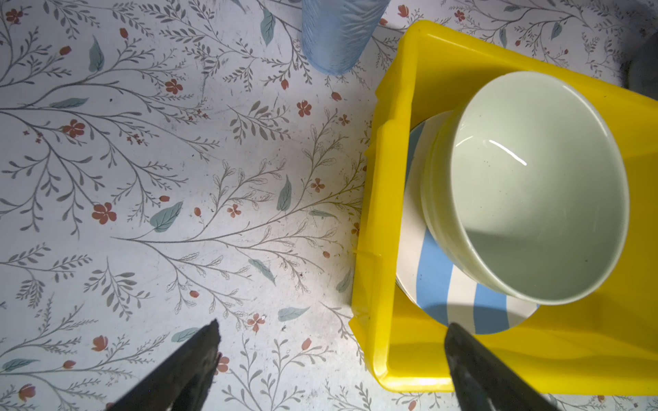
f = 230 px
Q1. Of the spot at pixel x=371, y=121 and the spot at pixel x=320, y=32, which lies nearer to the camera? Tell me briefly.
A1. The spot at pixel x=320, y=32 is in front.

Q2. How far away from the viewer does the spot at pixel x=130, y=109 sit? Tell me briefly.
A2. 8.5 inches or so.

Q3. I want to know how far the spot at pixel x=267, y=50 is from the camera. Tell me briefly.
A3. Somewhere near 9.7 inches.

Q4. What is the distance between the spot at pixel x=92, y=49 and the spot at pixel x=160, y=389, measured point to point? Tell me briefly.
A4. They're about 11.6 inches apart.

